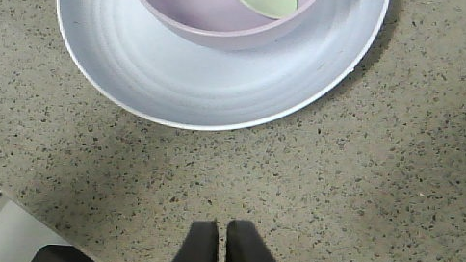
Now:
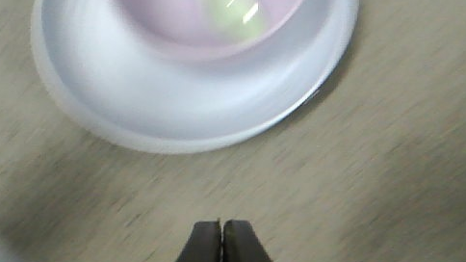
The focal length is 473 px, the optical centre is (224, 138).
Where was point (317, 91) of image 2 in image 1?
[356, 67]
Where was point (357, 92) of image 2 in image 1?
[401, 67]
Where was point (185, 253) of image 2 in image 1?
on the gripper
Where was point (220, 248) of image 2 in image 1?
on the gripper
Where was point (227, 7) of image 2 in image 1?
out of view
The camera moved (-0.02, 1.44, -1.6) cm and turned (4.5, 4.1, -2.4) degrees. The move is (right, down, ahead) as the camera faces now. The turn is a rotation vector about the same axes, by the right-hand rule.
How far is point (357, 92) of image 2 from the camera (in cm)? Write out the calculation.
In image 1: (401, 67)
Lens distortion: small
With the camera's turn undone = (401, 67) rotated by (-4.5, -4.1, 2.4) degrees = (364, 112)
Shift in y = 112 - 92 = 20 px
Pixels from centre = 112 - 138 = -26 px
Depth = (focal length · move down - pixels from centre · move ahead) / shift = (473 · 1.44 - (-26) · (-1.6)) / 20 = (681.12 - 41.6) / 20 = 639.52 / 20 = 32.0 cm
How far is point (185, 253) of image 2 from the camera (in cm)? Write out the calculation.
In image 1: it moves with the camera, so can't triangulate
Estimated depth ≈ 9.6 cm
